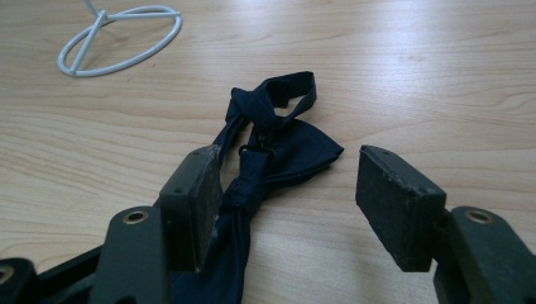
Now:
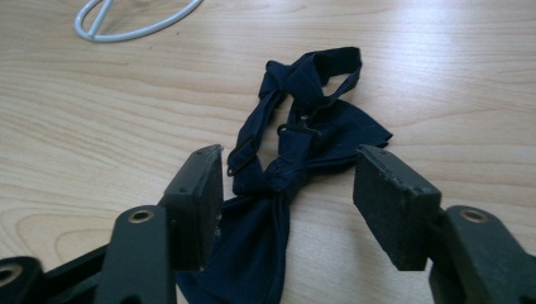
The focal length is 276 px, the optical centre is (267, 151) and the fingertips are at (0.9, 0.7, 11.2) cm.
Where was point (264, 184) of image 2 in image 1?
[224, 200]
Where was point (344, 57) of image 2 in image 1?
[299, 81]
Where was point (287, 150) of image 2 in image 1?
[246, 168]
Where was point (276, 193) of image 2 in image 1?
[235, 208]
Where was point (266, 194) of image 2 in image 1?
[226, 209]
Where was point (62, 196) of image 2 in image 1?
[43, 225]
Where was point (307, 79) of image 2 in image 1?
[261, 103]
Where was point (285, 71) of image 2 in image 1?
[247, 96]
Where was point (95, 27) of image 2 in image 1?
[76, 63]
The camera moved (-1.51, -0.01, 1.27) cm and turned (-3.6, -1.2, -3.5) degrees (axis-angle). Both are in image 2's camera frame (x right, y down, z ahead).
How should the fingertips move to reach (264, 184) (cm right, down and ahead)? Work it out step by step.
In image 1: (224, 200)
Lens distortion: small
Without the rotation = (224, 200) rotated by (3.6, 1.2, 3.5) degrees = (228, 180)
Disparity in x = 228 − 264 = -36 px
Pixels from centre = 228 − 267 = -39 px
Depth = (focal length × move right − pixels from centre × move ahead) ÷ disparity = (276 × (-1.51) − (-39) × 1.27) ÷ (-36) = (-416.76 − (-49.53)) ÷ (-36) = -367.23 ÷ (-36) = 10.2 cm
Right of the camera = (x − centre x) × depth ÷ focal length = (264 − 267) × 10.2 ÷ 276 = -0.1 cm
Down from the camera = (y − centre y) × depth ÷ focal length = (184 − 151) × 10.2 ÷ 276 = 1.2 cm
Offset = (right, down, depth) − fingertips = (-0.1, 1.2, 10.2) − (0.9, 0.7, 11.2) = (-1.0, 0.5, -1.0) cm
Between the fingers? yes
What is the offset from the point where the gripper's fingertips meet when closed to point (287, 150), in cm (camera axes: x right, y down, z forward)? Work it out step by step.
In image 1: (246, 168)
Lens distortion: small
Without the rotation = (246, 168) rotated by (3.6, 1.2, 3.5) degrees = (251, 150)
Disparity in x = 251 − 287 = -36 px
Pixels from centre = 251 − 267 = -16 px
Depth = (focal length × move right − pixels from centre × move ahead) ÷ disparity = (276 × (-1.51) − (-16) × 1.27) ÷ (-36) = (-416.76 − (-20.32)) ÷ (-36) = -396.44 ÷ (-36) = 11.0 cm
Right of the camera = (x − centre x) × depth ÷ focal length = (287 − 267) × 11.0 ÷ 276 = 0.8 cm
Down from the camera = (y − centre y) × depth ÷ focal length = (150 − 151) × 11.0 ÷ 276 = 0.0 cm
Offset = (right, down, depth) − fingertips = (0.8, 0.0, 11.0) − (0.9, 0.7, 11.2) = (-0.1, -0.7, -0.2) cm
Between the fingers? yes
